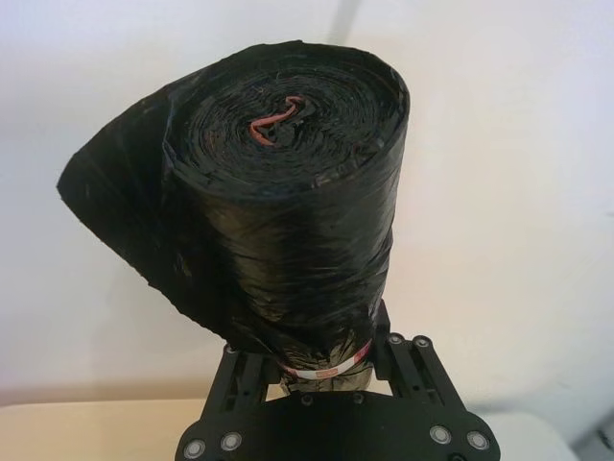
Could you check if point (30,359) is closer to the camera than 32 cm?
Yes
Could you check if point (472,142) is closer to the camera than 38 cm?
Yes
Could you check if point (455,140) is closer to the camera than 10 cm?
No
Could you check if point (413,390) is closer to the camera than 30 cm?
Yes
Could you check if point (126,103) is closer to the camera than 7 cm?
No
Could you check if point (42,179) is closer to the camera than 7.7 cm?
No
